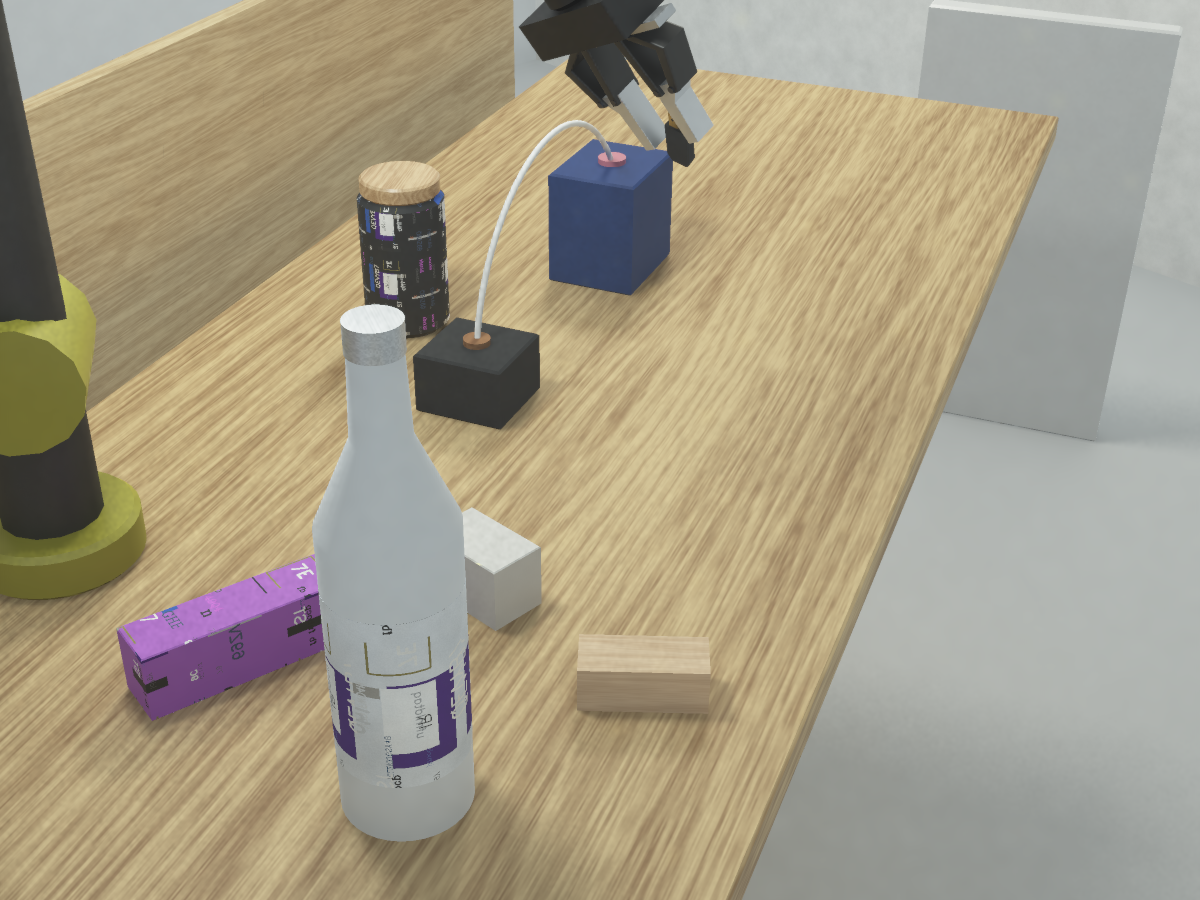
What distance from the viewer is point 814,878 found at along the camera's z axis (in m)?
1.882

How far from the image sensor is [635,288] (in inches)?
56.30

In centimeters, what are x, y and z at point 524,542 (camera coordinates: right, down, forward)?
(-4.9, 6.1, 100.4)

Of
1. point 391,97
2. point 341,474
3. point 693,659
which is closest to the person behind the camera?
point 341,474

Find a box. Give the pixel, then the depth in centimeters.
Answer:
[499,571], 97.8 centimeters

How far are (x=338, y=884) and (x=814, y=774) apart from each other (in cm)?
130.7

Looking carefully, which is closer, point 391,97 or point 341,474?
point 341,474

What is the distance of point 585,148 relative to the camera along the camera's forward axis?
1450 millimetres

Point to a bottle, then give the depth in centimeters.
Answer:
(393, 603), 75.7 centimeters

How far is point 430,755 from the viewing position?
815mm

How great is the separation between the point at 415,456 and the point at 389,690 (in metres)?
0.127

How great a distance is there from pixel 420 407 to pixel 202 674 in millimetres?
364

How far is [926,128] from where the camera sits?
1819mm

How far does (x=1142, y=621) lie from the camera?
7.624 feet

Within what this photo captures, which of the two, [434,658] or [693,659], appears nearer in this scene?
[434,658]

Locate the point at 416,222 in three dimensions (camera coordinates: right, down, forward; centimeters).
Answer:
(-15.4, -19.1, 128.9)

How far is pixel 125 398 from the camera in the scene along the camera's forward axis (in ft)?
4.113

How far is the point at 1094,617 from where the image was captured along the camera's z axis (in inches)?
91.77

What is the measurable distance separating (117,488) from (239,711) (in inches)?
9.03
